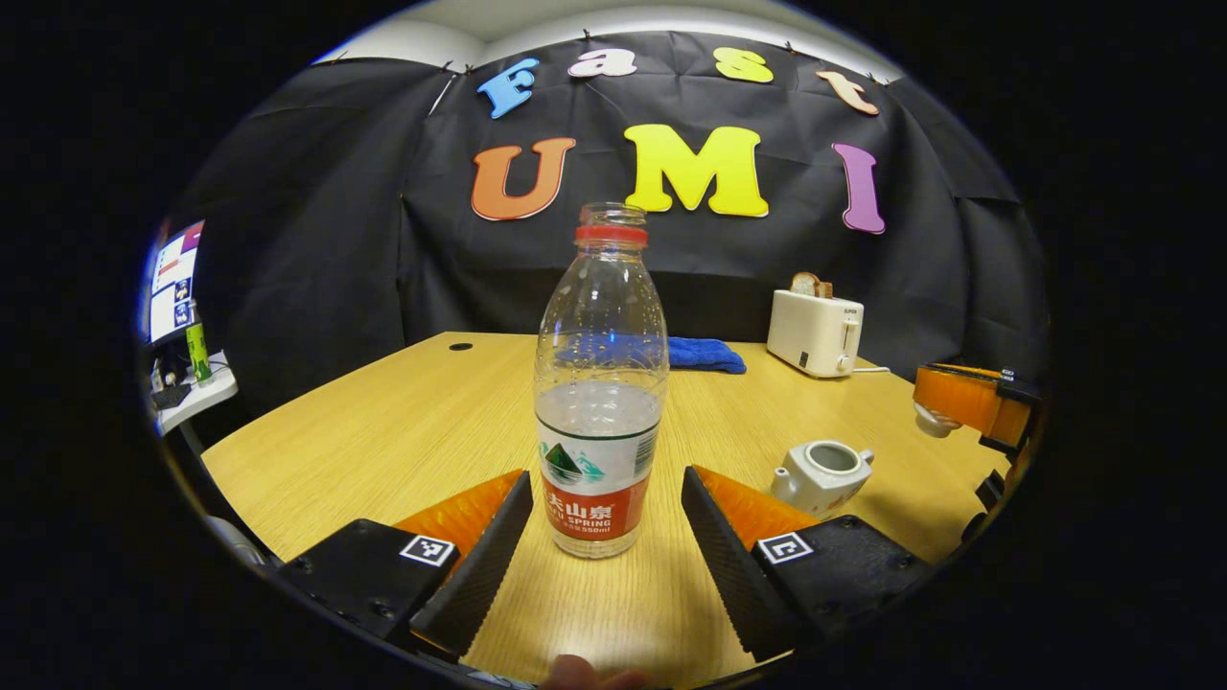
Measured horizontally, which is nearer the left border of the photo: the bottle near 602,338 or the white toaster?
the bottle
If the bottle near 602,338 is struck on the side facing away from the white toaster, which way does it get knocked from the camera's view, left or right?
right
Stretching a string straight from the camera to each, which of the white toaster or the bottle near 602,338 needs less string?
the bottle
